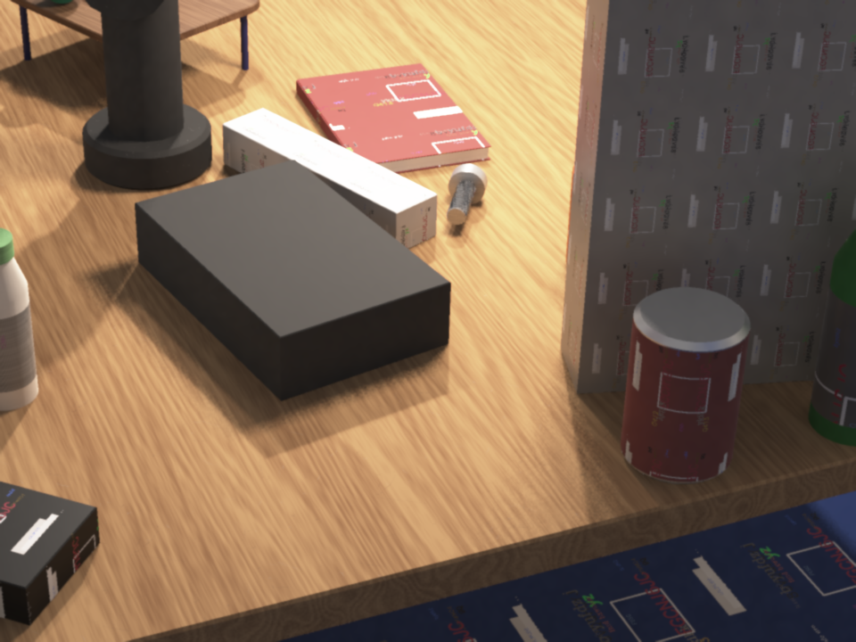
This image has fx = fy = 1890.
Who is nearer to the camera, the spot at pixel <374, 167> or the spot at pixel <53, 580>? the spot at pixel <53, 580>
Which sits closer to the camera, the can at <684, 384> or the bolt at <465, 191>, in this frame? the can
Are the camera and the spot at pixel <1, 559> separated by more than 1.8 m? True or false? false
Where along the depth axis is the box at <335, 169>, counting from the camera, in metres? around 1.51 m
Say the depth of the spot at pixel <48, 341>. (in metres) around 1.35 m
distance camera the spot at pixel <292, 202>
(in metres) around 1.43 m
